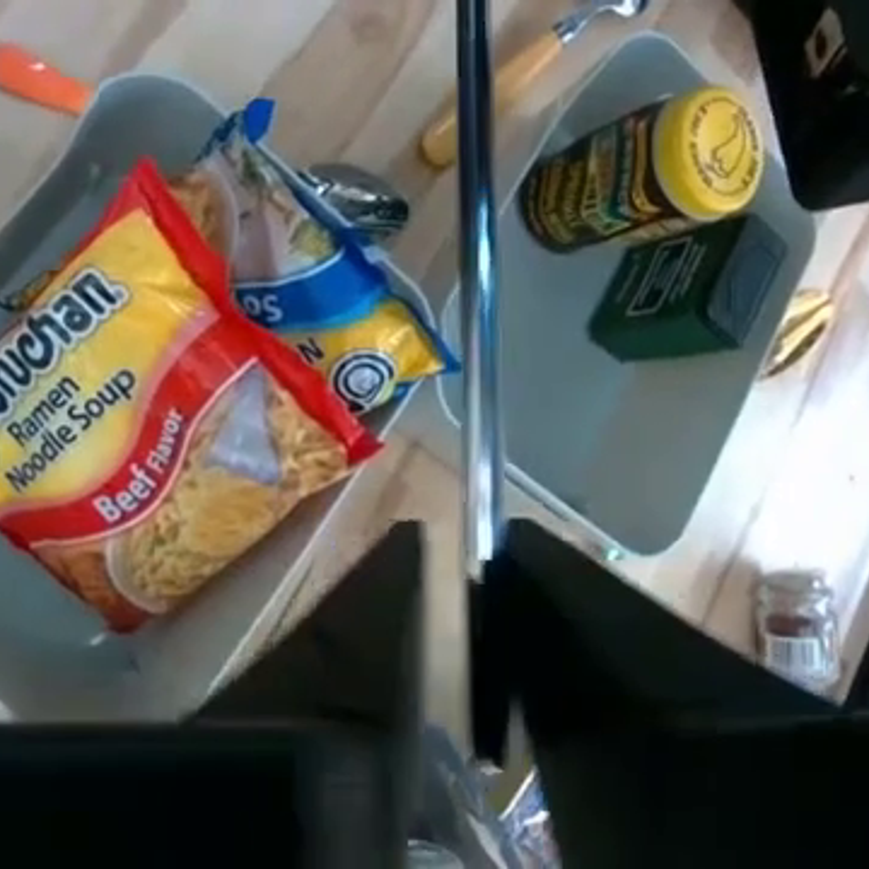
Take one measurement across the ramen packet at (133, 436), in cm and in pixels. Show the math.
Physical size ≈ 9.9 cm
Edges: (28, 306), (233, 560)
Size in pixels = sqrt((233 - 28)^2 + (560 - 306)^2) = 326 px
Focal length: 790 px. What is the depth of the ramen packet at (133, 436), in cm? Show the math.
Distance from the camera = focal length * physical size / size in pixels = 790 * 9.9 / 326 = 24.0 cm
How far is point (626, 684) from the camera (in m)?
0.064
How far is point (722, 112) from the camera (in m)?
0.298
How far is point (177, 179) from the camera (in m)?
0.241
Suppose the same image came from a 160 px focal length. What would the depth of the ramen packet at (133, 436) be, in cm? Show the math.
Distance from the camera = focal length * physical size / size in pixels = 160 * 9.9 / 326 = 4.9 cm
